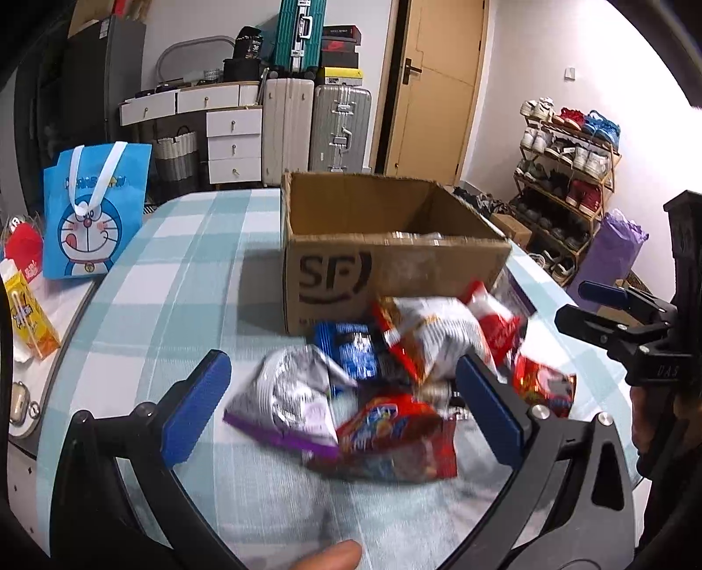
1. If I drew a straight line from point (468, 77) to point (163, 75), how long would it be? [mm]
3105mm
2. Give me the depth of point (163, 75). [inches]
56.5in
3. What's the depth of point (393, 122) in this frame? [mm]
2403mm
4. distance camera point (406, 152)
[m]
2.631m
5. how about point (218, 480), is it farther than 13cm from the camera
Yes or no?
yes
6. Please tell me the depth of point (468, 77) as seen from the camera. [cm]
221.1cm
